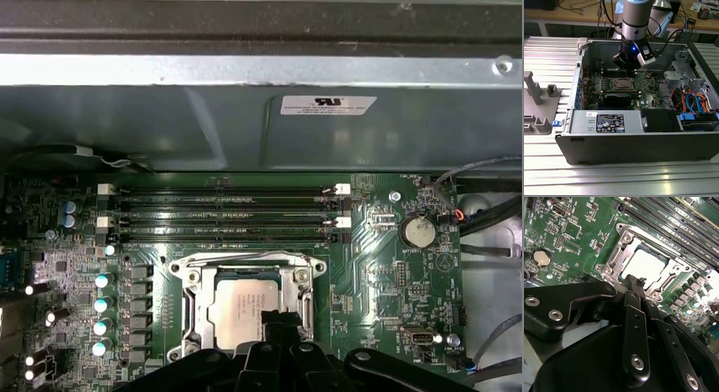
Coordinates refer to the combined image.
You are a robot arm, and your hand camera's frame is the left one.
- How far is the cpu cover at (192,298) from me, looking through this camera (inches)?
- Roughly 8 inches.
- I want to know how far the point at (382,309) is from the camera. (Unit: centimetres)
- Roughly 21 centimetres.
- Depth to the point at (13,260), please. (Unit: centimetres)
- Roughly 21 centimetres.
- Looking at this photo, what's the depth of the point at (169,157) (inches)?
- Roughly 8 inches.
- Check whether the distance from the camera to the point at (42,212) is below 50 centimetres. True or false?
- True.
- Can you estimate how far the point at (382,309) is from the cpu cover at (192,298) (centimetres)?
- Roughly 12 centimetres.
